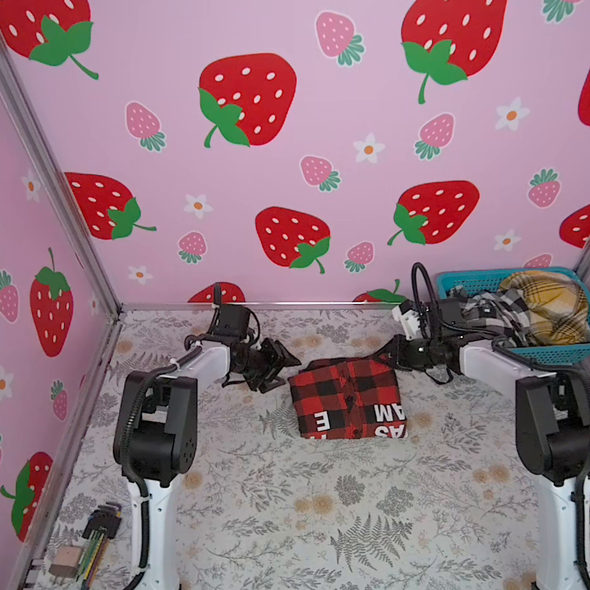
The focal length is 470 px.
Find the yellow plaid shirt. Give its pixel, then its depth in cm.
(559, 307), 108.6 cm
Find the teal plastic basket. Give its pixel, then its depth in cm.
(572, 353), 106.4 cm
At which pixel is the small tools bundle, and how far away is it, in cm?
(103, 526), 85.3 cm
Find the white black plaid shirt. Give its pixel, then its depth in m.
(504, 311), 1.099 m
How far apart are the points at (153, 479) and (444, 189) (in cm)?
82.6
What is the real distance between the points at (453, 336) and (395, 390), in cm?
20.9
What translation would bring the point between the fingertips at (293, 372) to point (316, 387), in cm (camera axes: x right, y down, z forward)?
5.1, 2.9, -5.8
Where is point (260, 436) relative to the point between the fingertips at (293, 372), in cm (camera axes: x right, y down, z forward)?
-6.8, 13.4, -4.6
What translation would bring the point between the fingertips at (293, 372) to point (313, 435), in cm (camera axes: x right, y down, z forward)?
4.6, 12.0, -11.3
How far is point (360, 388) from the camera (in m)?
0.989
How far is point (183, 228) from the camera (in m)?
1.087
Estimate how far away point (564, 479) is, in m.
0.612
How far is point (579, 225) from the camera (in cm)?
109.1
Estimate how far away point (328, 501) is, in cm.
90.9
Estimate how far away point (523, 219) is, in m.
1.081
